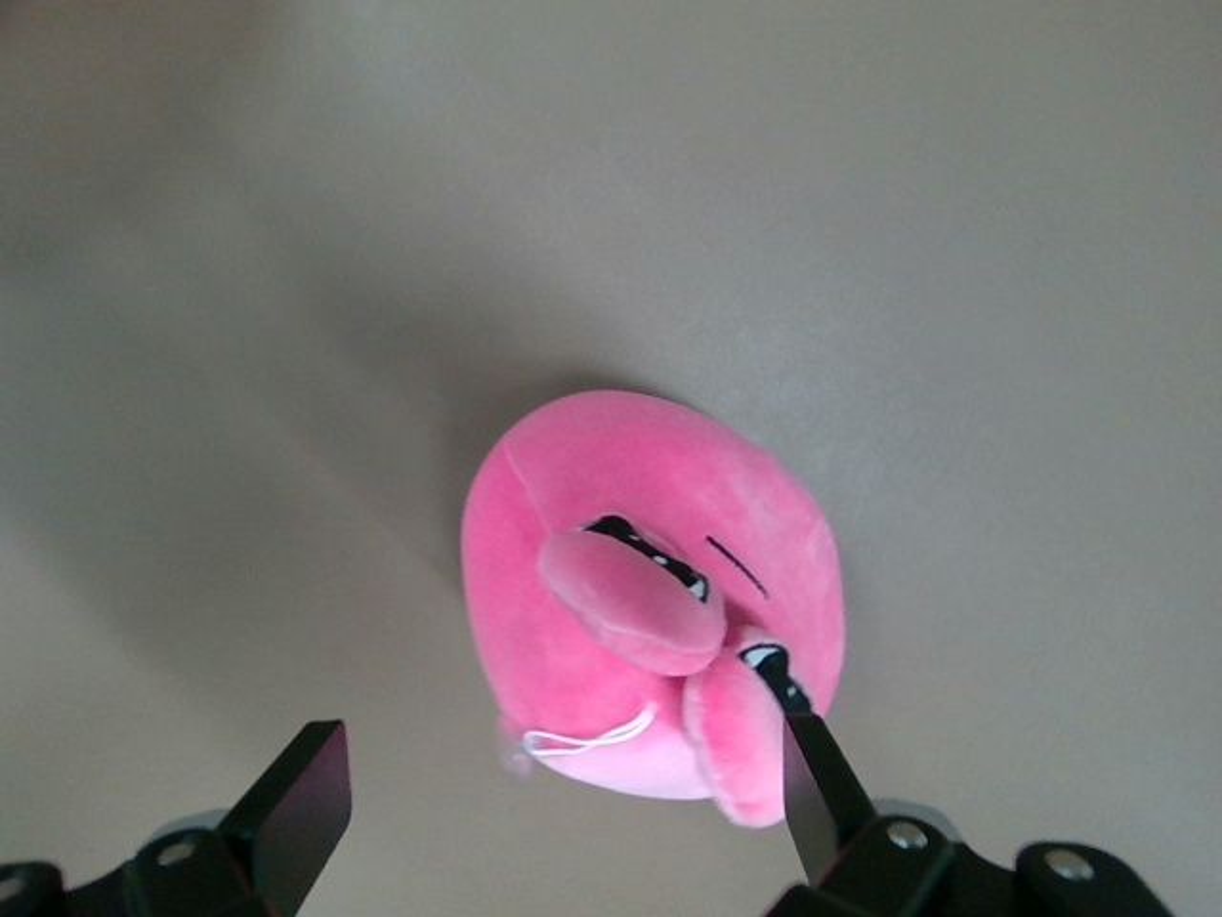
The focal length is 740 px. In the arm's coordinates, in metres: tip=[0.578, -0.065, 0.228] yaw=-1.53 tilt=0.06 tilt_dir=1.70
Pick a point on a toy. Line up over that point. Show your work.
Toy: pixel (646, 554)
Spot straight below the gripper: (587, 644)
Error right in the image: about 0.017 m
Error up in the image: about 0.022 m
Image right, in the arm's axes = (cos(yaw), sin(yaw)) = (cos(-1.53), sin(-1.53)) = (0.041, -0.999)
Image up, in the arm's axes = (-sin(yaw), cos(yaw)) = (0.999, 0.041)
Move = error right * image right + error up * image up = 0.017 * (0.041, -0.999) + 0.022 * (0.999, 0.041) = (0.023, -0.016) m
Goal = tip + move = (0.578, -0.065) + (0.023, -0.016) = (0.601, -0.081) m
Distance to move = sqrt(0.023^2 + (-0.016)^2) = 0.028 m
Lined up before moving (within 0.02 m)? 0.028 >= 0.02, so no
